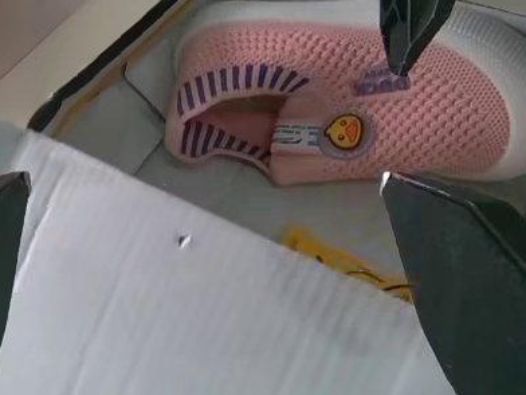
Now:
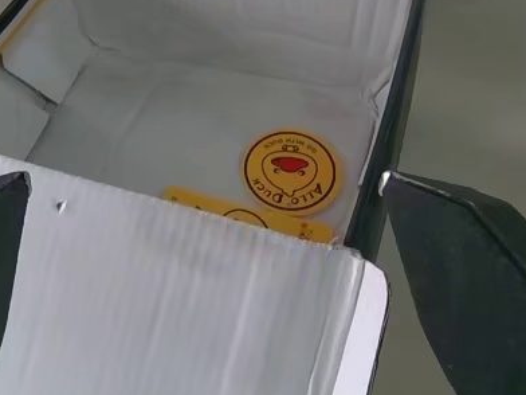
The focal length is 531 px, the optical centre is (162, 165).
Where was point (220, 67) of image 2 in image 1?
hidden
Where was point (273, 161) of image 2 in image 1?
moved
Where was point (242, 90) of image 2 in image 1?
hidden
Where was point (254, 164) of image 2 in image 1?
moved
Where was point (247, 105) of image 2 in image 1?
hidden
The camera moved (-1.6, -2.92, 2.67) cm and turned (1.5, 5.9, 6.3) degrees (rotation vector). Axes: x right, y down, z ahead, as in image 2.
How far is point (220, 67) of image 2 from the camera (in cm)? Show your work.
Same point in image 1: hidden, so can't triangulate
Estimated depth ≈ 27.6 cm
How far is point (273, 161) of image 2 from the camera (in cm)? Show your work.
Same point in image 1: it moved, so can't triangulate
Estimated depth ≈ 24.3 cm
